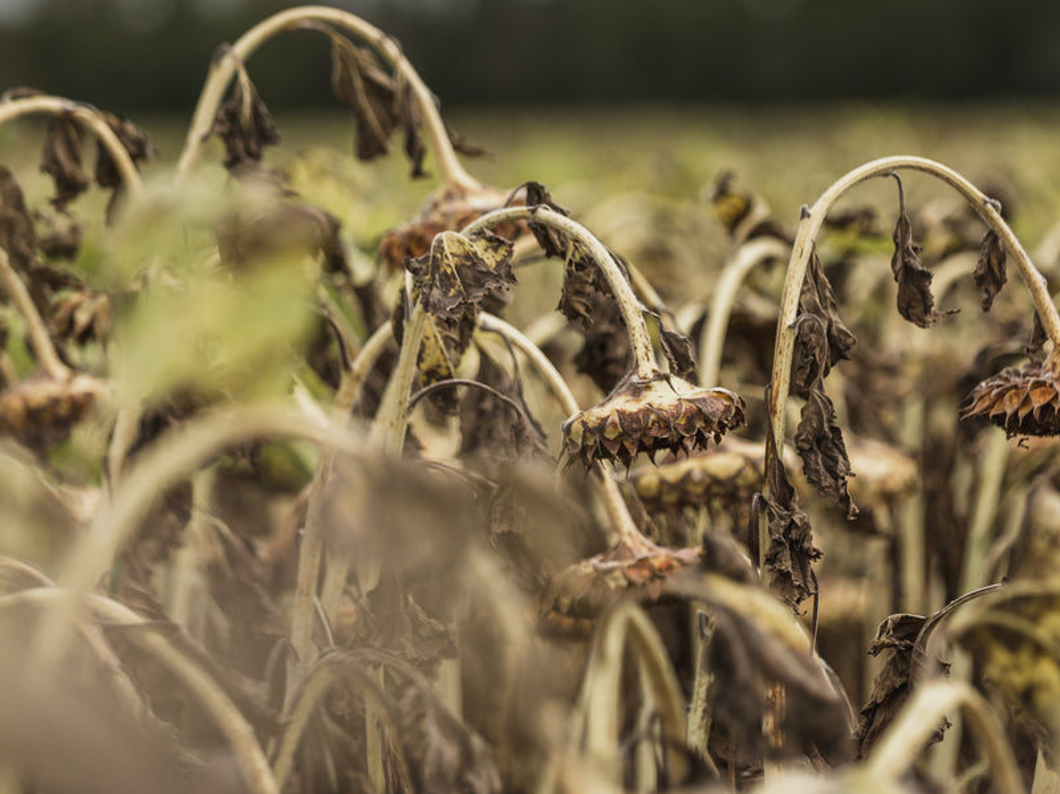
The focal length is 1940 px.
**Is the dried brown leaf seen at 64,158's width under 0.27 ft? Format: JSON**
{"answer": true}

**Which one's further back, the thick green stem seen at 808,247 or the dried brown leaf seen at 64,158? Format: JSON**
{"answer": "dried brown leaf"}

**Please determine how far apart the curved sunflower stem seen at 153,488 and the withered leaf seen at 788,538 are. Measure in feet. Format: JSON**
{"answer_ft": 1.8}

